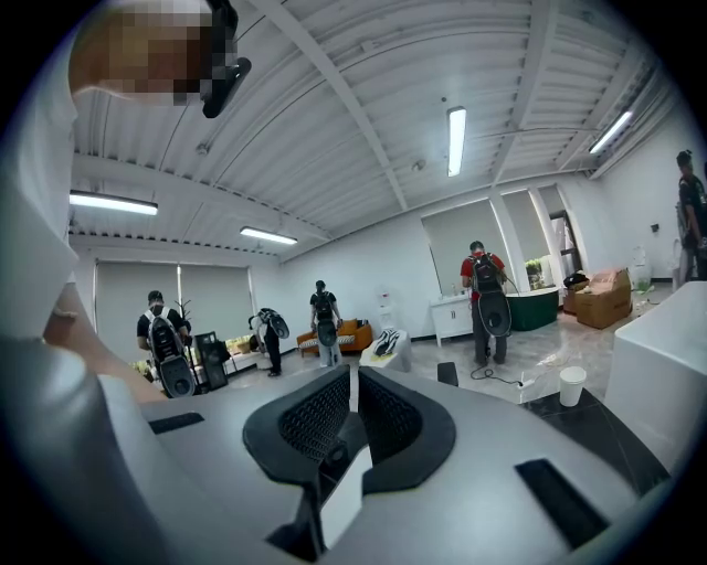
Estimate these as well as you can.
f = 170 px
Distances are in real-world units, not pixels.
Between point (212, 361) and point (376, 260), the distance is 3.67 meters.
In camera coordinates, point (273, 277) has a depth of 4.27 meters.
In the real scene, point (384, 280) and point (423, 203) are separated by 1.72 meters, point to point.
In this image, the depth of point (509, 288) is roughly 2.55 meters.
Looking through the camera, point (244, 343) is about 3.23 meters away.
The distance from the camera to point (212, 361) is 2.20 meters.
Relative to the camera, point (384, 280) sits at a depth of 3.42 meters.
